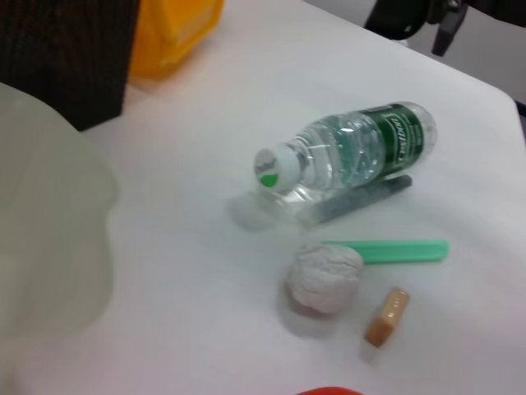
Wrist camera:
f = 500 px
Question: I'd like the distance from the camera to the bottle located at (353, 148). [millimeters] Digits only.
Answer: 372

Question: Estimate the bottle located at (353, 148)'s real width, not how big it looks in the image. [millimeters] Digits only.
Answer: 56

